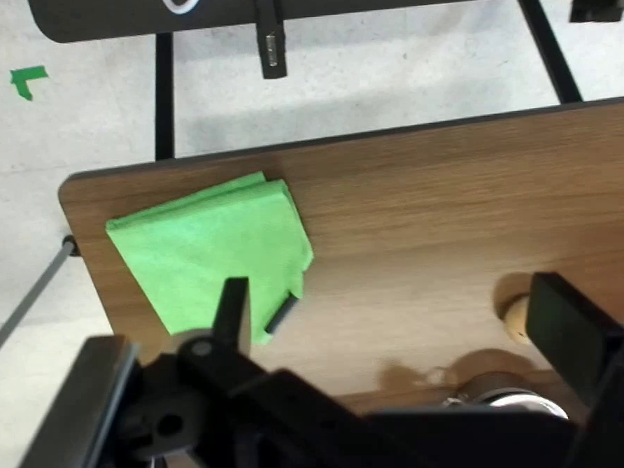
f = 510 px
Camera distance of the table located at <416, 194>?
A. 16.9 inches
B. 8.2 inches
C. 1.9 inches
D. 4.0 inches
A. 16.9 inches
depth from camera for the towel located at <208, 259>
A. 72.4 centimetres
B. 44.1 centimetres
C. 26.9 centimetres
B. 44.1 centimetres
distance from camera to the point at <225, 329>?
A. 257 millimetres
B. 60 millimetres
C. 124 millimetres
C. 124 millimetres
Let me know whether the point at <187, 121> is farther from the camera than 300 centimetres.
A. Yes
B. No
B. No
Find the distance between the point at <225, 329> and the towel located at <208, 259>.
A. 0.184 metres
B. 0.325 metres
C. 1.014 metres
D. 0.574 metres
B. 0.325 metres
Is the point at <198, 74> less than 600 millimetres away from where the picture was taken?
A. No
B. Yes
A. No
